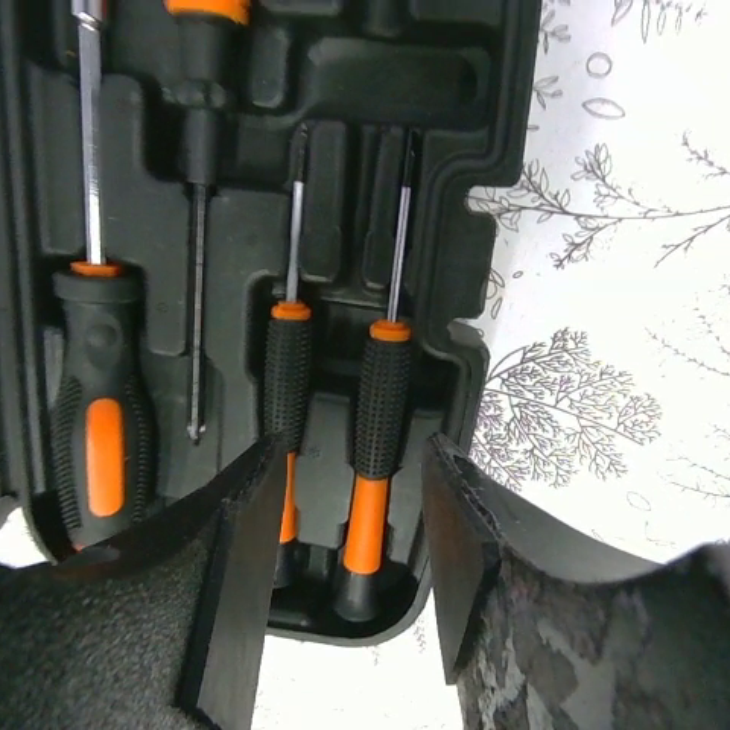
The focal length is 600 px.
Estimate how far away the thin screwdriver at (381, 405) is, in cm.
18.5
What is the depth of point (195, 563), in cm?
7.2
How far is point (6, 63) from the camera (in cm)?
16.7
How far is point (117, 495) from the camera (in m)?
0.198
